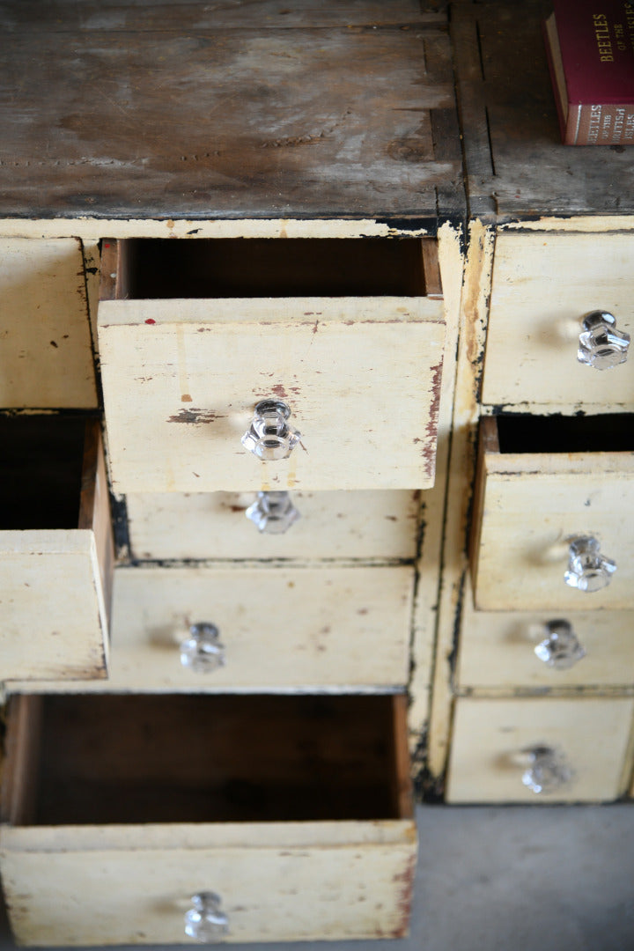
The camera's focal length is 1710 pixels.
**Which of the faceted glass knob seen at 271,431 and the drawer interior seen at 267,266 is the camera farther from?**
the drawer interior

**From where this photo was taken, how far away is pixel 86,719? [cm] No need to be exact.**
141 centimeters

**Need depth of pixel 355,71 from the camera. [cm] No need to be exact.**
118 centimeters

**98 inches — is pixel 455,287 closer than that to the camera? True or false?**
true

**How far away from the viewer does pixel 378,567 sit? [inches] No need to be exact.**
49 inches

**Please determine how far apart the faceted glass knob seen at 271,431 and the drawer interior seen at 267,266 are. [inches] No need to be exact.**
10 inches

